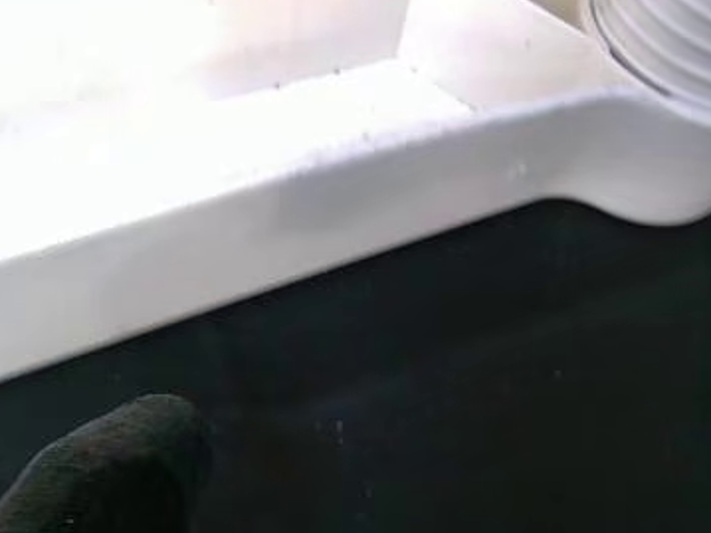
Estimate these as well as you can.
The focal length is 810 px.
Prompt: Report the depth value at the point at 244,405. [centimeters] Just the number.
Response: 18.1

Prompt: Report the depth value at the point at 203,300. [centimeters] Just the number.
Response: 18.5

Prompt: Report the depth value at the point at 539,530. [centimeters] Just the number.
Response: 17.4

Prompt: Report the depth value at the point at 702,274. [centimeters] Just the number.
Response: 22.1

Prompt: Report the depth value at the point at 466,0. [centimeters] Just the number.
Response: 22.3

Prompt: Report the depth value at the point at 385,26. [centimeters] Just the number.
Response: 23.6

